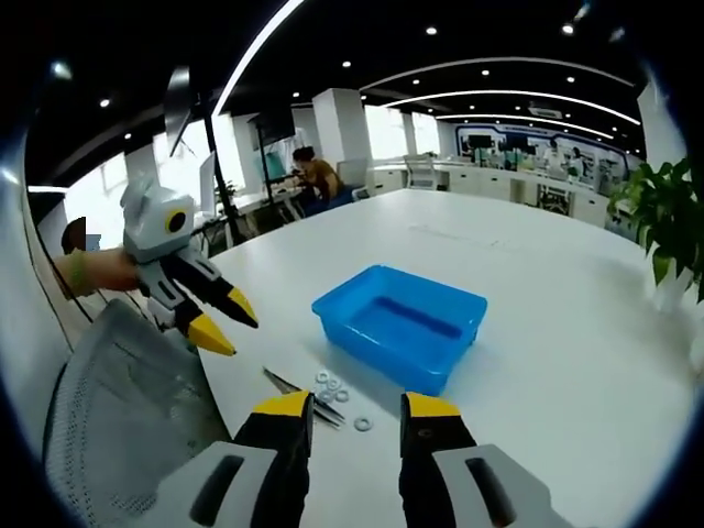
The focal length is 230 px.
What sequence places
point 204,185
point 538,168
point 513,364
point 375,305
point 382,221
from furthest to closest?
point 538,168 → point 204,185 → point 382,221 → point 375,305 → point 513,364

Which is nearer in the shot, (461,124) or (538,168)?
(538,168)

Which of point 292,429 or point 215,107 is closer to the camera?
point 292,429

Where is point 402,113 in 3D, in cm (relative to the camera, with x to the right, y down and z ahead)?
(120.2, -429.3, 472.9)

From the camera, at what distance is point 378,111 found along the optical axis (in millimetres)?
4298

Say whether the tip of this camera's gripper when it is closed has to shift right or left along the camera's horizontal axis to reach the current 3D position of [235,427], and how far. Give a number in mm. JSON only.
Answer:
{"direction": "left", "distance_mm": 126}

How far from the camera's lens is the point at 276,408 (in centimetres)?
8.4

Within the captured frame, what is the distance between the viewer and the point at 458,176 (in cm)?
232.2

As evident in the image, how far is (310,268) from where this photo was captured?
0.471 metres

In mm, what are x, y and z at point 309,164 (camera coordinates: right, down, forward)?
(-446, -1151, 2048)

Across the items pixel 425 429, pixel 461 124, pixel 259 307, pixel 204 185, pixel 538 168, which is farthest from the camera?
pixel 461 124

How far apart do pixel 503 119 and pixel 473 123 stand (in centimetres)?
94.0

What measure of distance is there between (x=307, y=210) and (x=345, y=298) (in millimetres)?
2120

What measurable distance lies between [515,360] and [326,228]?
63.4cm

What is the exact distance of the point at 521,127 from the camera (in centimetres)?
373.1

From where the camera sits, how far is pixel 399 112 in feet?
15.321

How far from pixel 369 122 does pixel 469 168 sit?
10.355 feet

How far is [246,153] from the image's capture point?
3478 mm

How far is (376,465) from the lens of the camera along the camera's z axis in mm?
144

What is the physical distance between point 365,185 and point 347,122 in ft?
6.438

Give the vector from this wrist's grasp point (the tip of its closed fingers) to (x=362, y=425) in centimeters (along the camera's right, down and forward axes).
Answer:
(0.3, 6.7, 5.5)

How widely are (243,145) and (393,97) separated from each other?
330.0 centimetres

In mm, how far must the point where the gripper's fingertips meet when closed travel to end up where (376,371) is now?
113

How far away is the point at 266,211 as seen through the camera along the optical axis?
8.185 ft

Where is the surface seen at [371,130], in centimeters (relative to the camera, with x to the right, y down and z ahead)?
(35.6, -333.0, 433.1)

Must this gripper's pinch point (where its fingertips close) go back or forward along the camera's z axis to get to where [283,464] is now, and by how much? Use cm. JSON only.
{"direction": "back", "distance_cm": 7.3}

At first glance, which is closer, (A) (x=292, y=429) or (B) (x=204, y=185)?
(A) (x=292, y=429)
